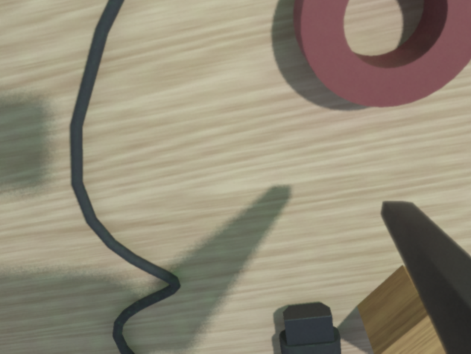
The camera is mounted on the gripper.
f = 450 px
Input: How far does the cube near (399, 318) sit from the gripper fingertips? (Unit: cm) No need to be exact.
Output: 12 centimeters
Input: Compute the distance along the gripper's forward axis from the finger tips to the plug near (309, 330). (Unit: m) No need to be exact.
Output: 0.05 meters
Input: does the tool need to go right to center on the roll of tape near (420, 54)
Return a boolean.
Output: true
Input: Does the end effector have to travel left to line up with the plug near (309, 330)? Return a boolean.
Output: false
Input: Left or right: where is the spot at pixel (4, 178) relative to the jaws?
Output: left
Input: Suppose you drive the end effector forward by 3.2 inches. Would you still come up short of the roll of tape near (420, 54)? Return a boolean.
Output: false
